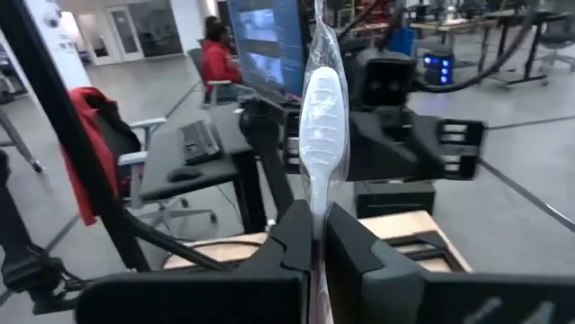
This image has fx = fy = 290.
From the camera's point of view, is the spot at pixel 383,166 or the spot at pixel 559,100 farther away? the spot at pixel 559,100
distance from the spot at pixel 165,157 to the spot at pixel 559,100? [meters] approx. 4.65 meters
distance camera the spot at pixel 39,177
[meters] approx. 3.29 meters
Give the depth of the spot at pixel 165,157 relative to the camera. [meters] approx. 1.24 meters
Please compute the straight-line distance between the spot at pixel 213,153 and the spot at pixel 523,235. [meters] approx. 2.03 meters
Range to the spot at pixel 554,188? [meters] approx. 2.26 meters
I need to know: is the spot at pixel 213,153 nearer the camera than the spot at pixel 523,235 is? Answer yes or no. yes
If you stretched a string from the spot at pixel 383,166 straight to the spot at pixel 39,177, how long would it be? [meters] approx. 4.22 meters
